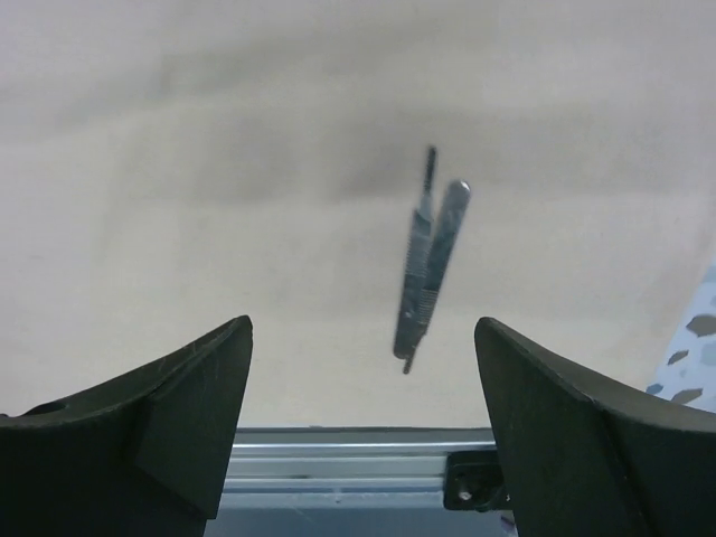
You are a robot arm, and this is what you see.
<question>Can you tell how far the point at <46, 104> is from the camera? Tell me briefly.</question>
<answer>Looks like 0.173 m.</answer>
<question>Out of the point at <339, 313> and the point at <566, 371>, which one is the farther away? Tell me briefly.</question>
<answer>the point at <339, 313></answer>
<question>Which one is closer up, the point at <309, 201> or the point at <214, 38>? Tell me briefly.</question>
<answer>Going with the point at <214, 38>.</answer>
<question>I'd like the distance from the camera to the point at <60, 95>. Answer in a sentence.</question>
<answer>The depth is 0.171 m.</answer>
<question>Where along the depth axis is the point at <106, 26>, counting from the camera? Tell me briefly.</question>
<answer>Approximately 0.156 m.</answer>
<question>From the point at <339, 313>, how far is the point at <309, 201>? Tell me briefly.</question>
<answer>Around 0.068 m.</answer>
